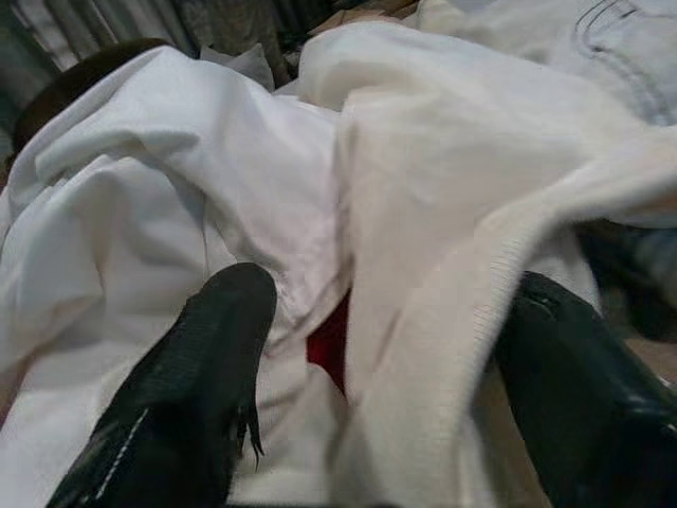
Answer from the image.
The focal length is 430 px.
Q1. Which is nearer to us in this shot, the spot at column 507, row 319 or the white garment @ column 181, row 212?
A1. the spot at column 507, row 319

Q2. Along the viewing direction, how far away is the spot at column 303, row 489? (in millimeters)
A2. 94 millimeters

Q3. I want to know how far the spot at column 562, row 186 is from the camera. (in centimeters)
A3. 9.7 centimeters

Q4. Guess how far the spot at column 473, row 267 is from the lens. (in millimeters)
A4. 86 millimeters

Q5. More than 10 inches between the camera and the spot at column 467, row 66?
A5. no

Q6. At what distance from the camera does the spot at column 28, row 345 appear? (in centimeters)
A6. 10.7 centimeters

